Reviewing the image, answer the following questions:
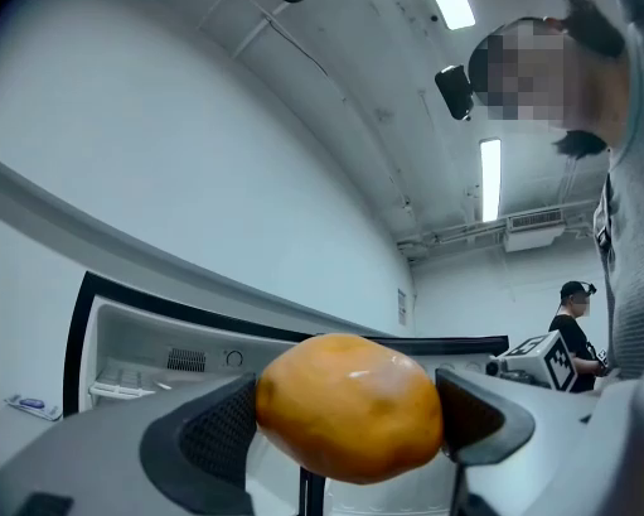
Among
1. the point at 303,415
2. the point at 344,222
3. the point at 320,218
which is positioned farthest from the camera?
the point at 344,222

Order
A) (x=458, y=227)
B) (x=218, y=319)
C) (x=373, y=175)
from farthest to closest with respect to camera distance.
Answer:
(x=458, y=227) → (x=373, y=175) → (x=218, y=319)

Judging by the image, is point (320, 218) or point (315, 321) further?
point (320, 218)

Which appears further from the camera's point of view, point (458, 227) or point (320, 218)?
point (458, 227)

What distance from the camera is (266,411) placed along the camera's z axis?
0.075 meters

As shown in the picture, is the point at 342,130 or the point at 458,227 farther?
the point at 458,227

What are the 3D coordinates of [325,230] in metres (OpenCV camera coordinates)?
(0.030, -0.238, 1.622)

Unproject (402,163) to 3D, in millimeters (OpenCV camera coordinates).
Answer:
(945, -1167, 2077)

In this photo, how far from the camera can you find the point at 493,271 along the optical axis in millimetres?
2439

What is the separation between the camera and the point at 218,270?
88.1 centimetres

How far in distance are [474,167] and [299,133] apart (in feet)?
6.806

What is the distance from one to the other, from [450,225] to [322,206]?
236.7cm

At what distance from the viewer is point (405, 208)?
2183 mm

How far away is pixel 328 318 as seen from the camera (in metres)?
1.490

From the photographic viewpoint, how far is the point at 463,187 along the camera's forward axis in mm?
2008

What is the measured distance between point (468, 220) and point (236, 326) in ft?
10.782

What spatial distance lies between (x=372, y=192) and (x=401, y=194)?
1.352 ft

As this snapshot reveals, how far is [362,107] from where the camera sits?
1.643 metres

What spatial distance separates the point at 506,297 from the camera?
2161 millimetres

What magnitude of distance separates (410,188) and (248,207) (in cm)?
213.9

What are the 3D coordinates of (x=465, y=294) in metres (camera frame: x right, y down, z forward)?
(2.382, 0.572, 2.600)

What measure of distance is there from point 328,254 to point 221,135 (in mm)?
1129

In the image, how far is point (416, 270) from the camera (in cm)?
334.6
